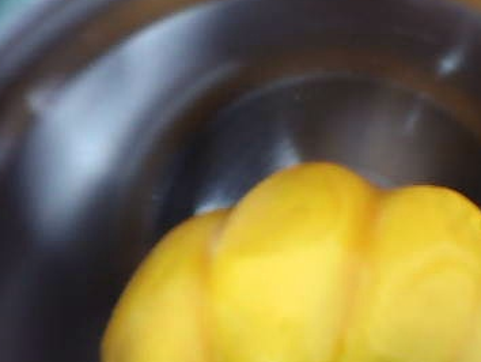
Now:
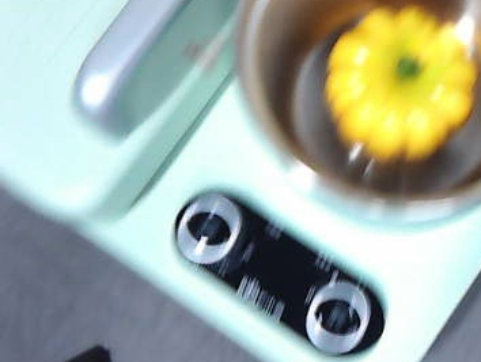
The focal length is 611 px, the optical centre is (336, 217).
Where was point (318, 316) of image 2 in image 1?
out of view
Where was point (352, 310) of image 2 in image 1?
out of view
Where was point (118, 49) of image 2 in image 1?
out of view
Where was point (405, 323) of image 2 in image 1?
out of view
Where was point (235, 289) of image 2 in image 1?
out of view
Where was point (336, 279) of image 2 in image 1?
out of view
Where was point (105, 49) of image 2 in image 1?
out of view
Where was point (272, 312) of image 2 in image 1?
out of view
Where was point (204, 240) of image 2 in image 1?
out of view
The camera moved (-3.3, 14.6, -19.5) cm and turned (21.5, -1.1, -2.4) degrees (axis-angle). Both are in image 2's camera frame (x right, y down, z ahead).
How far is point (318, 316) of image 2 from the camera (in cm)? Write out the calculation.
In image 1: out of view, so can't triangulate
Estimated depth ≈ 33.1 cm
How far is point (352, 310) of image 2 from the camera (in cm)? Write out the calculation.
In image 1: out of view, so can't triangulate
Estimated depth ≈ 32.6 cm
